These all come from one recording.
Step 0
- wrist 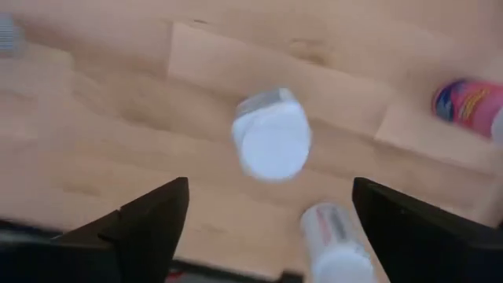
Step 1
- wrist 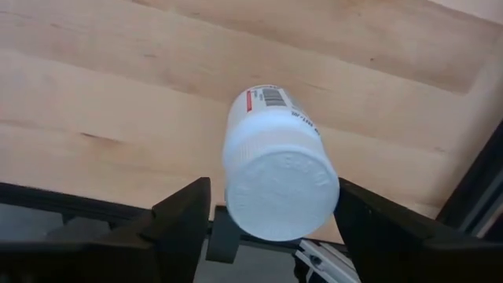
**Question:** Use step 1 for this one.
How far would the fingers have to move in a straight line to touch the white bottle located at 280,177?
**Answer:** 0.9 inches

